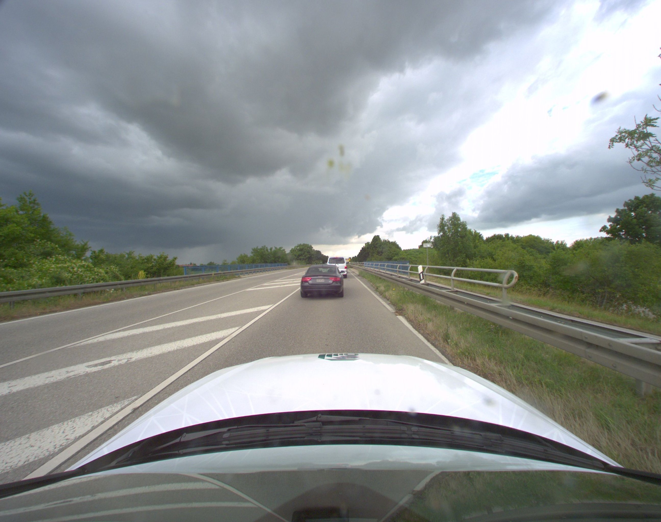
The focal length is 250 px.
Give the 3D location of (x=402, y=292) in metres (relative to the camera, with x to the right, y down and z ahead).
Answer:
(2.47, 1.20, 9.04)

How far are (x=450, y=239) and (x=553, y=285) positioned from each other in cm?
914

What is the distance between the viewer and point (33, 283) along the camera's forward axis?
974 cm

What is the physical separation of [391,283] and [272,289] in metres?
6.48

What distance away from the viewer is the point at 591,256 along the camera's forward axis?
782 centimetres

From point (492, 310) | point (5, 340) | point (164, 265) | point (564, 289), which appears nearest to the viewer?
point (492, 310)

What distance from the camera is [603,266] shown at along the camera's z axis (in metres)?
7.39

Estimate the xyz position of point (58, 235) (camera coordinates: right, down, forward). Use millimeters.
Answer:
(-15367, -1338, 13732)

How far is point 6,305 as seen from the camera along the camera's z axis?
24.5ft

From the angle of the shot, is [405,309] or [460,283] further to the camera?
[460,283]

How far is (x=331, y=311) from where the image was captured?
758 cm

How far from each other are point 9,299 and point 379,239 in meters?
56.1

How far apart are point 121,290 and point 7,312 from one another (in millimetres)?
6036

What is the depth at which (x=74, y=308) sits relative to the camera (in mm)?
8620

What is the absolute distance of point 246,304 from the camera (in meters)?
9.10

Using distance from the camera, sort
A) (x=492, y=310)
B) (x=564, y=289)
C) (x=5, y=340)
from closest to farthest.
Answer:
(x=492, y=310), (x=5, y=340), (x=564, y=289)

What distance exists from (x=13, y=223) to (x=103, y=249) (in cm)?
409

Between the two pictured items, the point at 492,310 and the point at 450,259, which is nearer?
the point at 492,310

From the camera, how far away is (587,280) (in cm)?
878

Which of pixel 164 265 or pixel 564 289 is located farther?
pixel 164 265

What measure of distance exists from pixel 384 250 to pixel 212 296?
46.2 m

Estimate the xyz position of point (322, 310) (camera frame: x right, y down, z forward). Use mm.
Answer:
(-380, 1554, 7628)

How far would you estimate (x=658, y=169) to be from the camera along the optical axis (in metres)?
5.50
